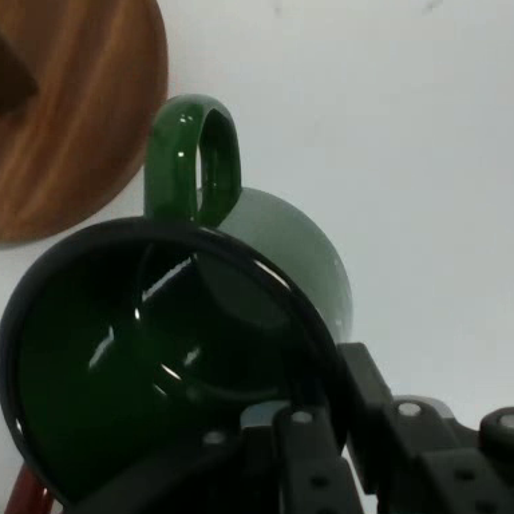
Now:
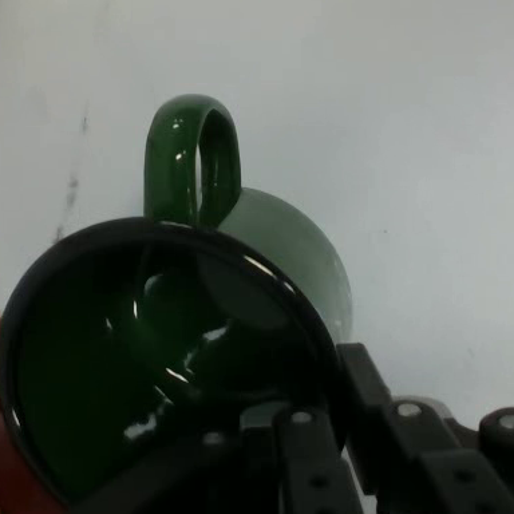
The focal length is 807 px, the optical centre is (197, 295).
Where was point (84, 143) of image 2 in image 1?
hidden
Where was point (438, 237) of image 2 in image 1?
hidden
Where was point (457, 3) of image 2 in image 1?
out of view
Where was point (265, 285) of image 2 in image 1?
moved
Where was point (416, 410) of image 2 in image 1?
on the gripper
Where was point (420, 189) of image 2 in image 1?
hidden
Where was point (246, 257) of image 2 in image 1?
moved
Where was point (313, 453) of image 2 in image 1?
on the gripper
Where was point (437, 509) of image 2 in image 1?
on the gripper
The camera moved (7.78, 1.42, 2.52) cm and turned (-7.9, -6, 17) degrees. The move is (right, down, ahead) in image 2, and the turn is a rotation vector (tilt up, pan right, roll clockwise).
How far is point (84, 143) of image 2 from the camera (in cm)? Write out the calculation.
Match in image 1: hidden, so can't triangulate
Depth by eye ≈ 29.5 cm
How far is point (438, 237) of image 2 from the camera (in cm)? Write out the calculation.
Match in image 1: hidden, so can't triangulate
Depth by eye ≈ 25.5 cm
